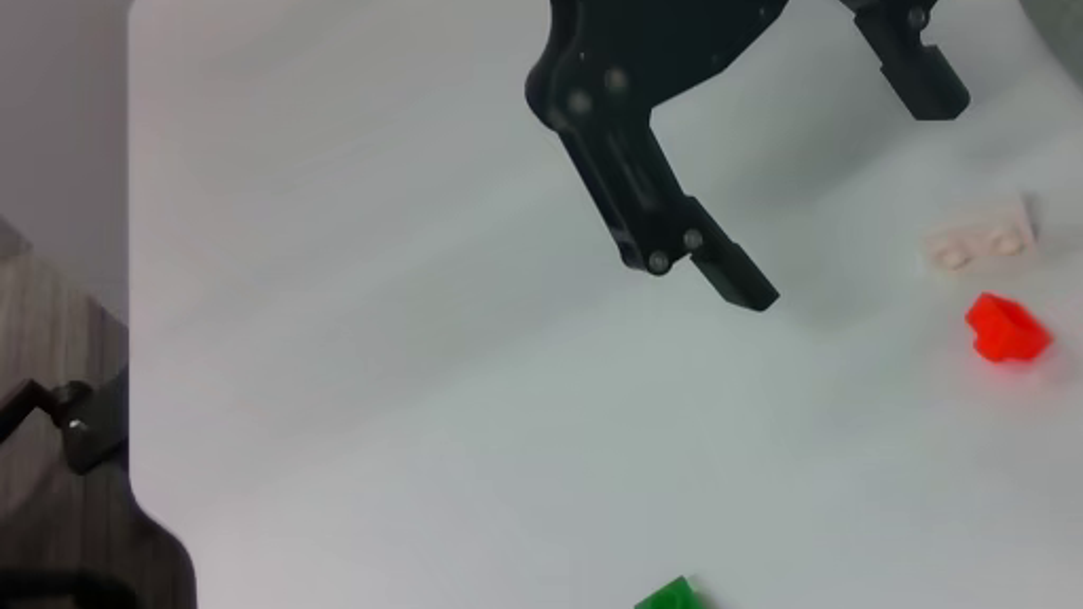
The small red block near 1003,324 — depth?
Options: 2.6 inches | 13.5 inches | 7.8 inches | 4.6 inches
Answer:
13.5 inches
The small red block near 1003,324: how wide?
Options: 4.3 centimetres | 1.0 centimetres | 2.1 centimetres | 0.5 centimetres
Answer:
2.1 centimetres
